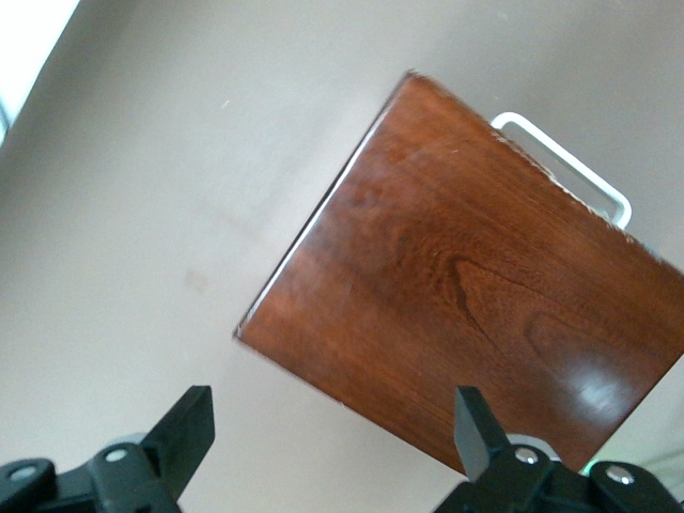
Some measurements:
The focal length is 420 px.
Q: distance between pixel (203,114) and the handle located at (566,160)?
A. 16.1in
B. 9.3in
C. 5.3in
A
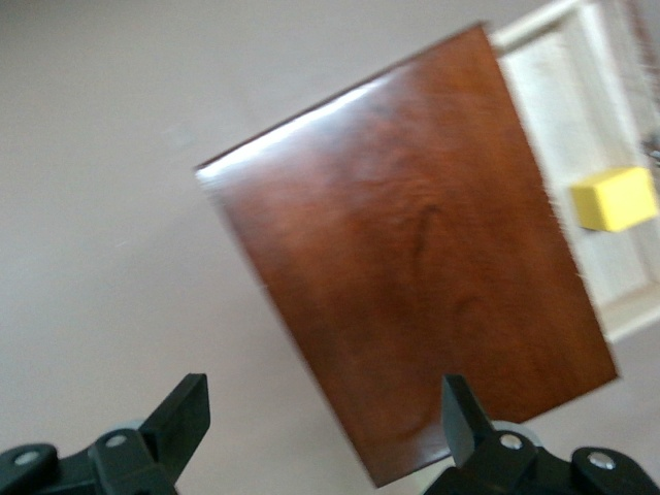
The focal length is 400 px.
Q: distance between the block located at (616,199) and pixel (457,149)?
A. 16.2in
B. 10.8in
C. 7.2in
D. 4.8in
C
